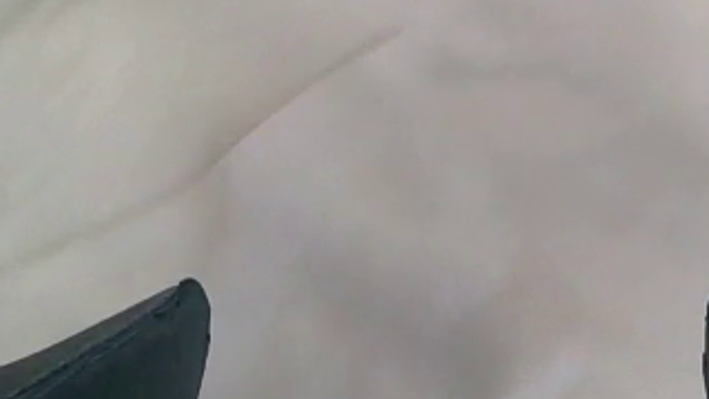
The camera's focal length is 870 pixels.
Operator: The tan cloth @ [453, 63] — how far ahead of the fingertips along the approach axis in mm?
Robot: 139
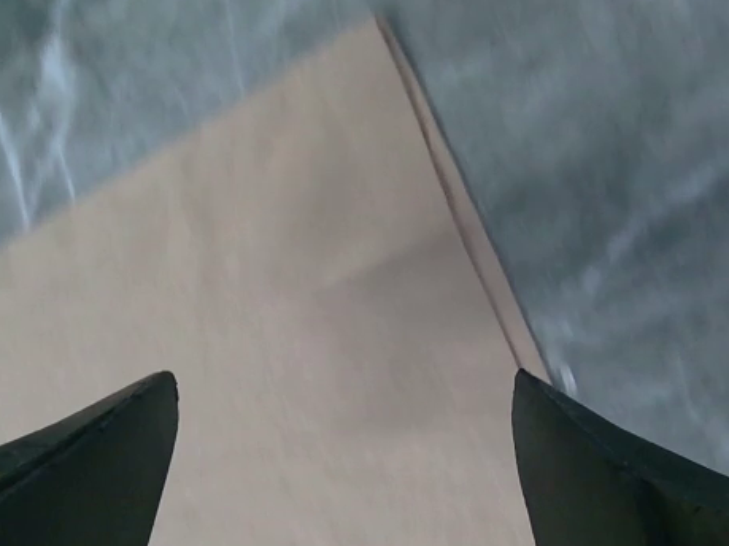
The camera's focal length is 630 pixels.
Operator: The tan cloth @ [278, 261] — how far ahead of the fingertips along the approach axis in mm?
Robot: 58
